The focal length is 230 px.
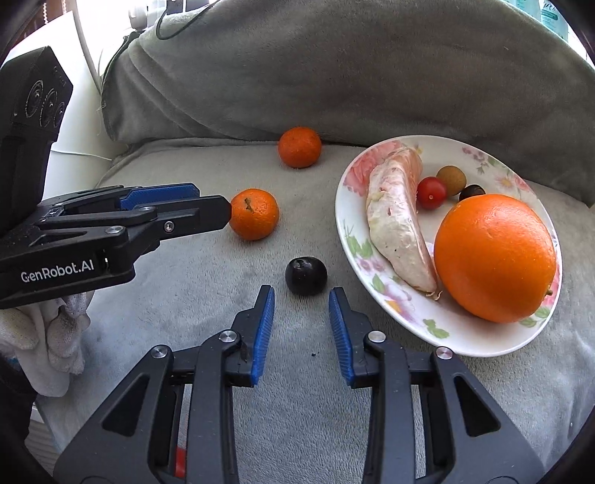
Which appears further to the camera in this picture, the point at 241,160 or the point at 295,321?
the point at 241,160

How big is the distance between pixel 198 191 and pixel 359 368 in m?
0.147

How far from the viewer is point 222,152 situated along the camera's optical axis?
10.13 inches

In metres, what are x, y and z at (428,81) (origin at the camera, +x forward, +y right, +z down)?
(0.144, 0.114, -0.135)

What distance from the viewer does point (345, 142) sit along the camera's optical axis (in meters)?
0.225

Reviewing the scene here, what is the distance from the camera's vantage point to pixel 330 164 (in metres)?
0.208

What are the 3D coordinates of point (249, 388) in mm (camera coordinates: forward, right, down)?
(103, -27, 84)

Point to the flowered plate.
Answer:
(480,344)

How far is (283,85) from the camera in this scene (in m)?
0.183

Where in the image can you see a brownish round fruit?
(451,181)

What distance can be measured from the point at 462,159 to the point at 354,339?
0.595 feet

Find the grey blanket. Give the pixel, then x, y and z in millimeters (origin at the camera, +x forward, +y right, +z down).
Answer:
[208,298], at (142, -60, 42)

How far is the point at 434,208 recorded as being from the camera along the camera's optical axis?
14.6 cm

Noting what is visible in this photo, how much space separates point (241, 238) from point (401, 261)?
11.5 centimetres

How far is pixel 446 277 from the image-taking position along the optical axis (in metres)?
0.098

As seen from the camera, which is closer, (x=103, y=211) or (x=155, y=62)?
(x=103, y=211)

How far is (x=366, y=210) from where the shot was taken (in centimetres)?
13.3

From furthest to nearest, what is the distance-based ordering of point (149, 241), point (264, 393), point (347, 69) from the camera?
point (347, 69)
point (264, 393)
point (149, 241)

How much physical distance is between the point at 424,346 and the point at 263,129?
0.828 ft

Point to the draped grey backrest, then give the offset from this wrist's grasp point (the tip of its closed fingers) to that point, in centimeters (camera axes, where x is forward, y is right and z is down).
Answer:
(353, 75), offset (3.0, 4.6, -17.5)

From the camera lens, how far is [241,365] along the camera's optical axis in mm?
66

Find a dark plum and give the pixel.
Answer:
[306,276]

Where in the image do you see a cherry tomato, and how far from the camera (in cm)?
(431,193), 14.1 cm
